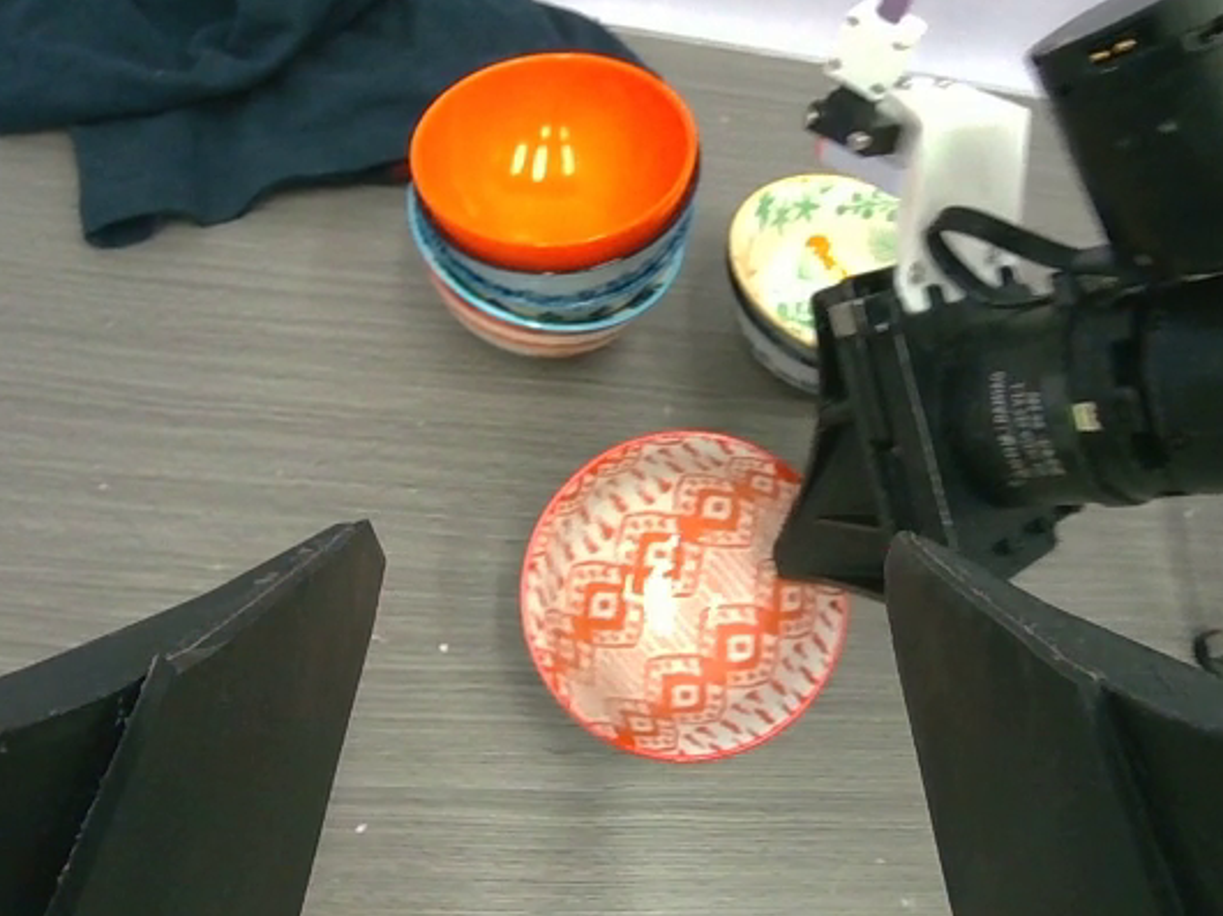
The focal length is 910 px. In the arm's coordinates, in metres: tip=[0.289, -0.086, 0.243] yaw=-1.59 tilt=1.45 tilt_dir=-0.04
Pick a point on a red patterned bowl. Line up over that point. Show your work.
Red patterned bowl: at (672, 637)
Spot straight below the gripper: (531, 809)
Gap right in the image ≈ 0.047 m
Gap up in the image ≈ 0.057 m
Image right, in the arm's axes = (cos(yaw), sin(yaw)) = (cos(-1.59), sin(-1.59)) = (-0.019, -1.000)
Image up, in the arm's axes = (-sin(yaw), cos(yaw)) = (1.000, -0.019)
Move = gap right * image right + gap up * image up = 0.047 * (-0.019, -1.000) + 0.057 * (1.000, -0.019) = (0.056, -0.048) m
New position = tip + move = (0.289, -0.086) + (0.056, -0.048) = (0.345, -0.134) m
Distance to move = sqrt(0.056^2 + (-0.048)^2) = 0.074 m
Already lined up (within 0.02 m)? 0.074 >= 0.02, so no
